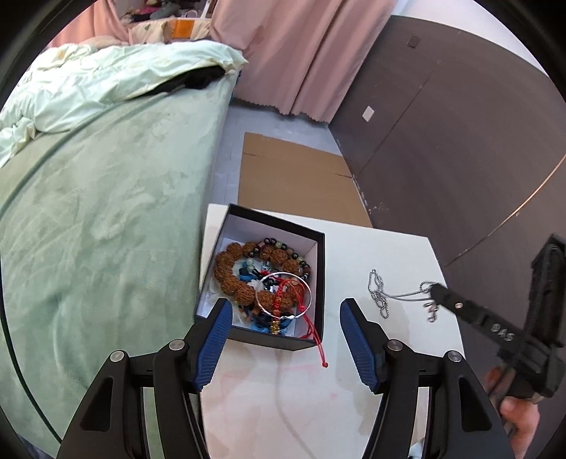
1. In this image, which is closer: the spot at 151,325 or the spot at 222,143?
the spot at 151,325
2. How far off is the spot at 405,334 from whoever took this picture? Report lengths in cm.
approximately 26.2cm
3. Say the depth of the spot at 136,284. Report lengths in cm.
approximately 18.4cm
